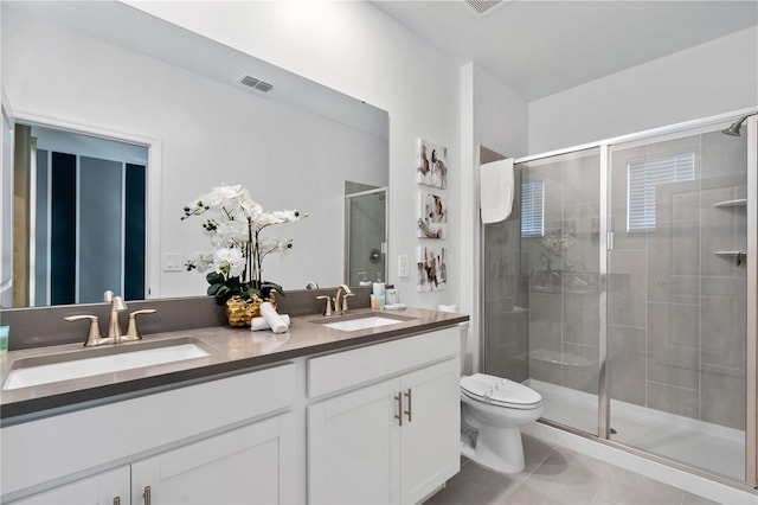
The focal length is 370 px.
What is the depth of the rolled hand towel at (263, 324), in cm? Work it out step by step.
Endpoints: (250, 324), (291, 321)
Actual span ≈ 14.8 cm
Apparent span = √((291 - 250)² + (324 - 321)²) = 41 px
Depth = focal length · actual span / apparent span = 370 · 14.8 / 41 = 133.6 cm
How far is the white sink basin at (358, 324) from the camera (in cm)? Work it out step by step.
Endpoints: (323, 325), (401, 320)
Actual span ≈ 37.3 cm
Apparent span = √((401 - 323)² + (325 - 320)²) = 78 px
Depth = focal length · actual span / apparent span = 370 · 37.3 / 78 = 176.9 cm
